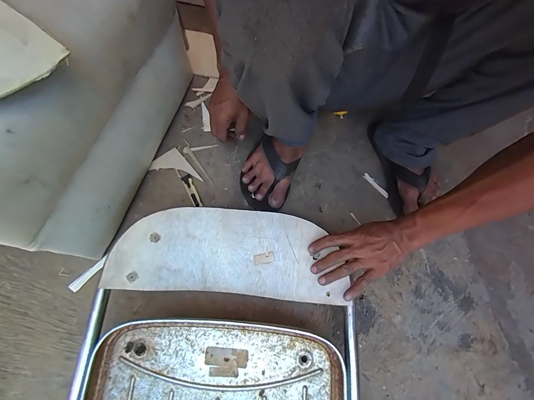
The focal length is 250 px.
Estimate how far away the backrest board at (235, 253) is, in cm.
46.6
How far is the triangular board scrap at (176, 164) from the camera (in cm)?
58.1
